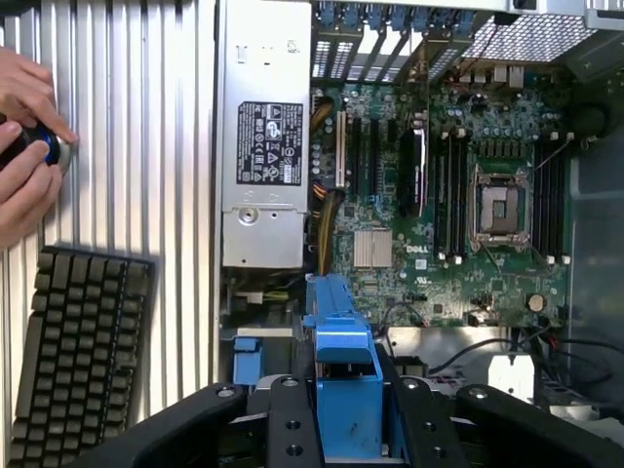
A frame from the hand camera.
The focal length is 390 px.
| the surface at (126, 222) to the motherboard at (458, 223) dist (mm) | 398 |
| distance camera to the keyboard at (78, 351) (mm) | 428 |
| distant one of the surface at (286, 29), the motherboard at (458, 223) | motherboard at (458, 223) |
| camera range to the surface at (393, 249) (mm) | 458 |
